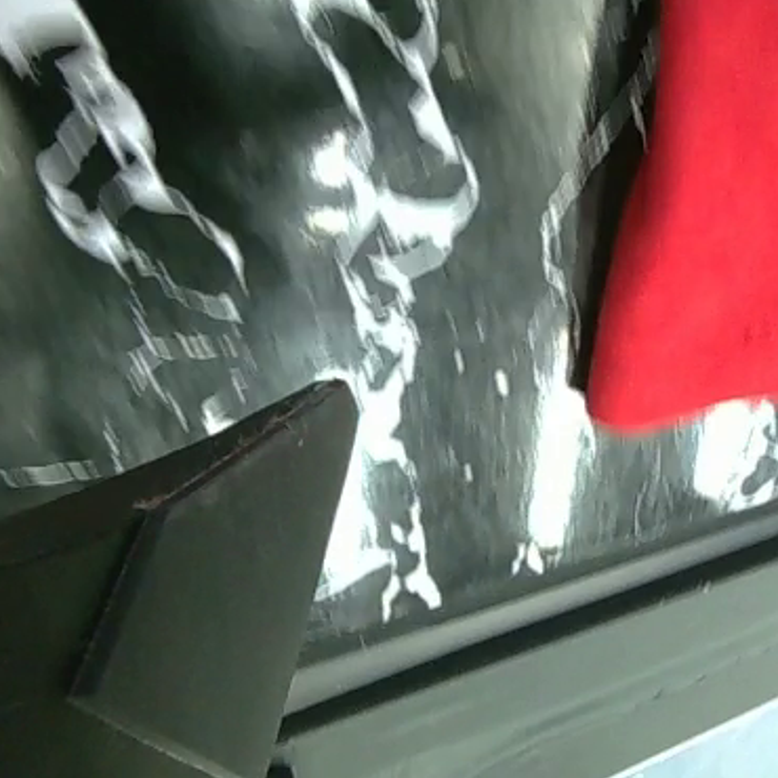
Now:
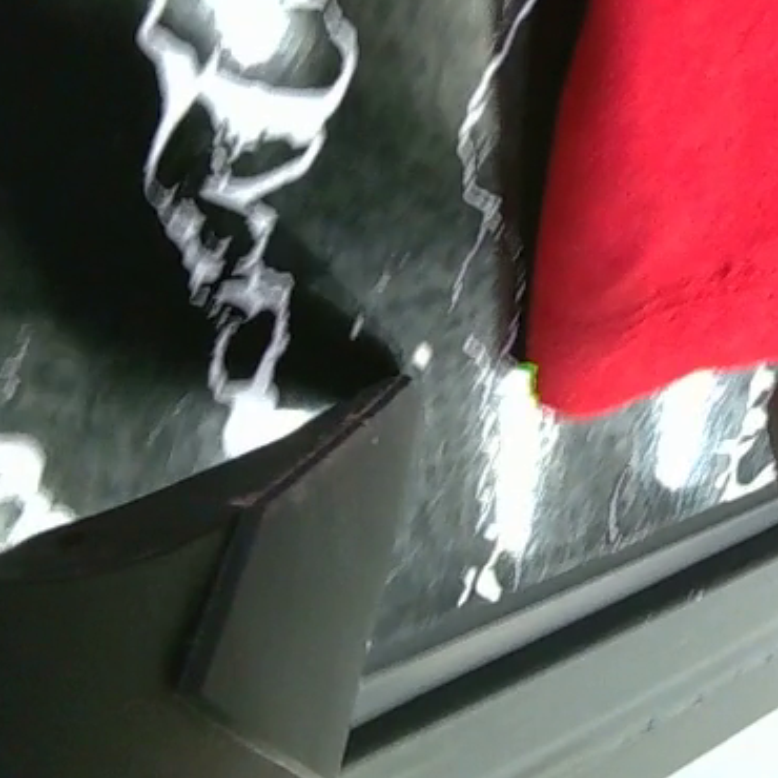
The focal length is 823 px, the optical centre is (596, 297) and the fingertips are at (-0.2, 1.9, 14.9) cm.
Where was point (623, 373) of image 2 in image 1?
[659, 399]
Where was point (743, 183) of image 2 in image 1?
[762, 267]
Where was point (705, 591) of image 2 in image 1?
[711, 585]
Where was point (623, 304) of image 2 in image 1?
[663, 348]
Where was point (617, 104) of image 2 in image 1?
[667, 210]
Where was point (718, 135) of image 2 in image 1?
[743, 232]
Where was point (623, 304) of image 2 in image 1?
[663, 348]
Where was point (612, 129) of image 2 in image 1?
[663, 226]
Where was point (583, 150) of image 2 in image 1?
[640, 241]
